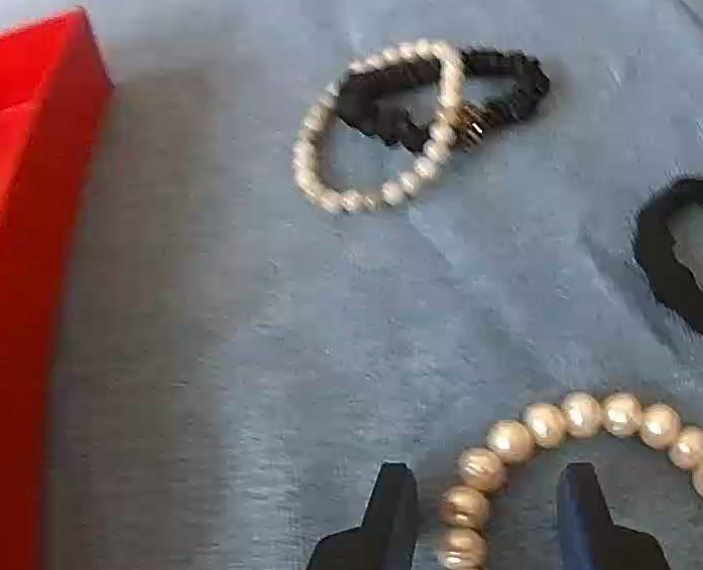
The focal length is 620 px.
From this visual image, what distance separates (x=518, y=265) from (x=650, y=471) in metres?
0.061

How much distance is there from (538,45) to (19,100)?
0.629ft

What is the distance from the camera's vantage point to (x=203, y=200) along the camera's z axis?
176mm

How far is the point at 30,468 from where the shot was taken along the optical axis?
13.2cm

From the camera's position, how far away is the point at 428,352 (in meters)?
0.144

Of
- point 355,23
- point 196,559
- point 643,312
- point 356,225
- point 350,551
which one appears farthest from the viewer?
point 355,23

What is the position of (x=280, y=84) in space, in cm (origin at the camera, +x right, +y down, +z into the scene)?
(-2.5, -6.6, 19.9)

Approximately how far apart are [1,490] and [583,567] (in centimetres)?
11.9

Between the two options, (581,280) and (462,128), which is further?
(462,128)

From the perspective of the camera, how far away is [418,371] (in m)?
0.141

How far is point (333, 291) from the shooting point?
0.510 feet

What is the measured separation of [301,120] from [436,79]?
44 mm

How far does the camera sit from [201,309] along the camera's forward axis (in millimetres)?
157

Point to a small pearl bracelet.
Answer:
(308, 154)

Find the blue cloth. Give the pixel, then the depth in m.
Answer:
[213,373], 0.147 m

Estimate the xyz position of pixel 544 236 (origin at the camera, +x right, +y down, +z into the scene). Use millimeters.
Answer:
(50, -13, 158)

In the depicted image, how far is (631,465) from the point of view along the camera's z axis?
0.402ft

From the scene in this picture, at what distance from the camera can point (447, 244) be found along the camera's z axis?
0.523ft

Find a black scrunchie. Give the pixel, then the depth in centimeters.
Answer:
(483, 95), 18.8 centimeters

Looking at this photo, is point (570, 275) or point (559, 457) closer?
point (559, 457)
